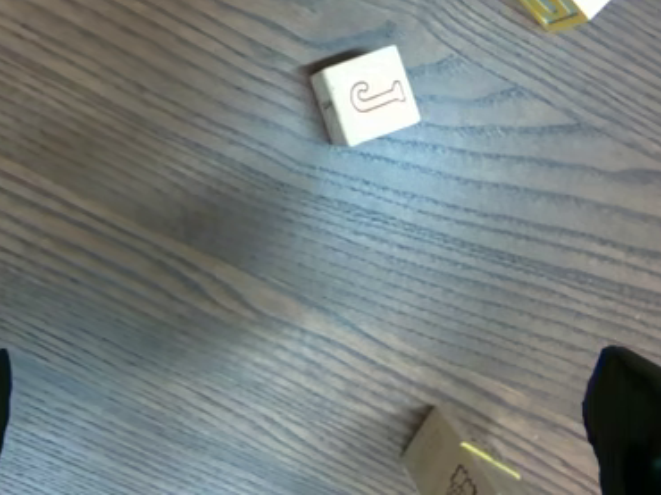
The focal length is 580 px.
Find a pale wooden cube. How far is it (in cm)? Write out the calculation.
Location: (363, 90)
Opposite edges: (323, 112), (408, 84)
Size in the image = sqrt((408 - 323)^2 + (112 - 84)^2) = 89 px
True size: about 3.3 cm
Distance = focal length * true size / size in the image = 580 * 3.3 / 89 = 21.5 cm
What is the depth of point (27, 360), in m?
0.237
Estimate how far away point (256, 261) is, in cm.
24.3
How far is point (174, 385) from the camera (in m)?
0.244
